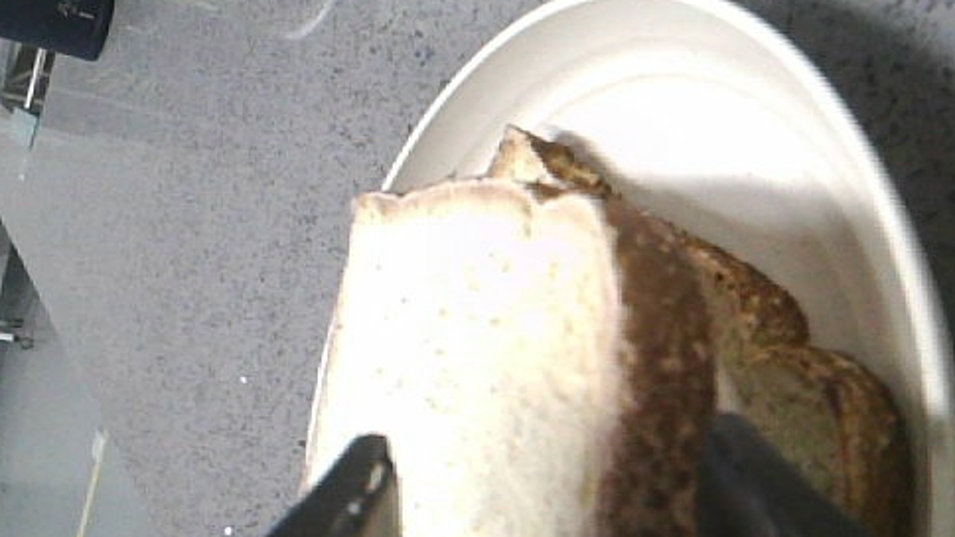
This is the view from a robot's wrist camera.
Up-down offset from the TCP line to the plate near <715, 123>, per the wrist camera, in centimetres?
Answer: 2.1 cm up
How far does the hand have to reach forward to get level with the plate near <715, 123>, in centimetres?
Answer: 10.1 cm
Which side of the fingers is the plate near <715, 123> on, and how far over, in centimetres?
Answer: 3.4 cm right
